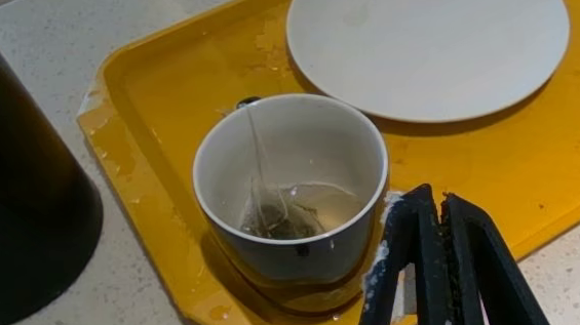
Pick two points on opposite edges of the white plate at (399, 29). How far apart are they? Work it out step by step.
True size: about 20.2 cm
Endpoints: (286, 29), (569, 29)
Size in pixels = 569 - 286 = 283 px
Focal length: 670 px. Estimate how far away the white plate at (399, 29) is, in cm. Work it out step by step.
Depth = focal length * true size / size in pixels = 670 * 20.2 / 283 = 47.8 cm
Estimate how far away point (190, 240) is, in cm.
36.7
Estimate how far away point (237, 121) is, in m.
0.323
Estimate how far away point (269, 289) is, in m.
0.331
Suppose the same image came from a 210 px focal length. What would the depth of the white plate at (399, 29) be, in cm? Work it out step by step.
Depth = focal length * true size / size in pixels = 210 * 20.2 / 283 = 15.0 cm
